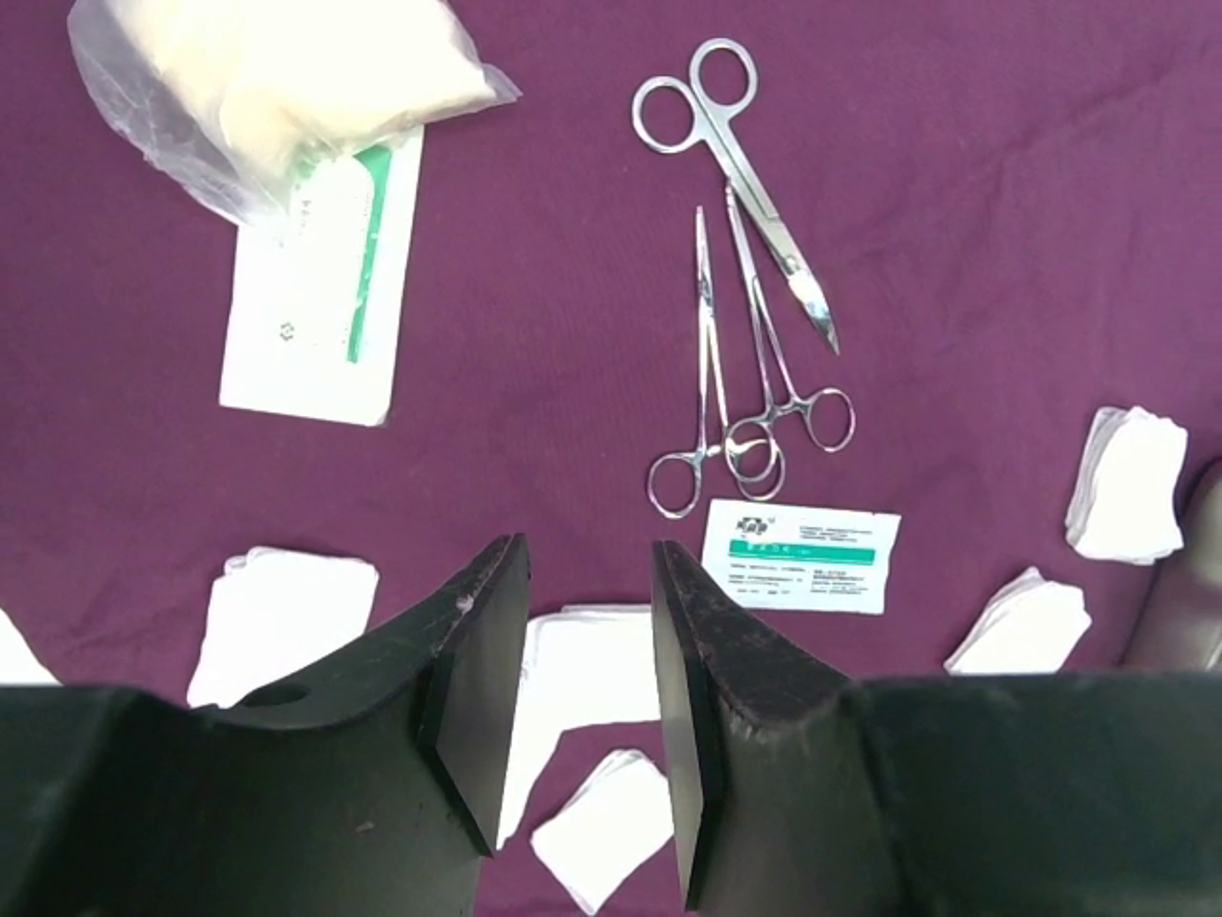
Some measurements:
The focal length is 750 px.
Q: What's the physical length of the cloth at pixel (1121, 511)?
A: 2.9 in.
